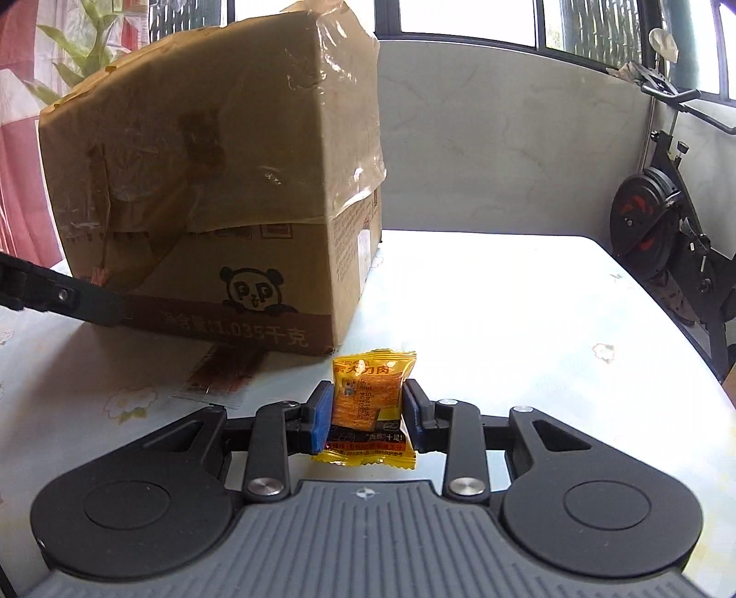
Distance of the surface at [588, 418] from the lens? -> ~6.7 inches
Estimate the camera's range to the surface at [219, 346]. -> ~9.8 inches
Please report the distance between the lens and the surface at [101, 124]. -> ~6.5 inches
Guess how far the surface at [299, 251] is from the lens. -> ~7.7 inches
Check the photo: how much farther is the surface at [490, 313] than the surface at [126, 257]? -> ~2.5 inches
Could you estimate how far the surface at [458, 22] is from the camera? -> ~45.6 inches
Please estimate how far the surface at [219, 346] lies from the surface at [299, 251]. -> ~4.4 inches
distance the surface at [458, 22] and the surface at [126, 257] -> ~67.3 inches
